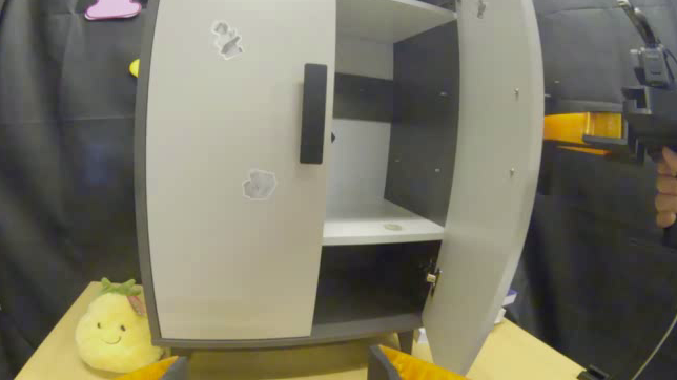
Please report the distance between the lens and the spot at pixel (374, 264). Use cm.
85.2 centimetres.

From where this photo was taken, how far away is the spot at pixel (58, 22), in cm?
58.9 centimetres.

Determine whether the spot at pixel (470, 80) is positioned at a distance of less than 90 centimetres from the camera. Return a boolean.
True

